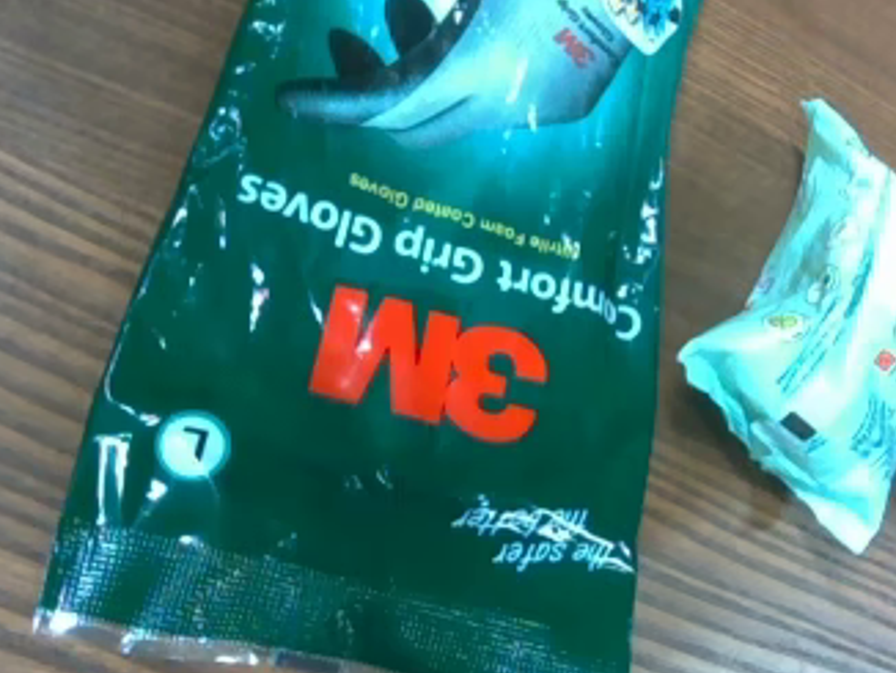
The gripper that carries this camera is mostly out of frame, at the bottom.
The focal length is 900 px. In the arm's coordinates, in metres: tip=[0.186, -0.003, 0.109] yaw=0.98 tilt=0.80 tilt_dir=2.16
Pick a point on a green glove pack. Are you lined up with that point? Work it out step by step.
Green glove pack: pixel (353, 512)
Spot straight below the gripper: (274, 609)
Error right in the image ~ 0.017 m
Error up in the image ~ 0.022 m
Image right, in the arm's axes = (cos(yaw), sin(yaw)) = (cos(0.98), sin(0.98)) = (0.557, 0.830)
Image up, in the arm's axes = (-sin(yaw), cos(yaw)) = (-0.830, 0.557)
Move = error right * image right + error up * image up = 0.017 * (0.557, 0.830) + 0.022 * (-0.830, 0.557) = (-0.009, 0.026) m
Goal = tip + move = (0.186, -0.003) + (-0.009, 0.026) = (0.177, 0.023) m
Length of the move = sqrt((-0.009)**2 + 0.026**2) = 0.028 m
Lined up (within 0.02 m)? 0.028 >= 0.02, so no
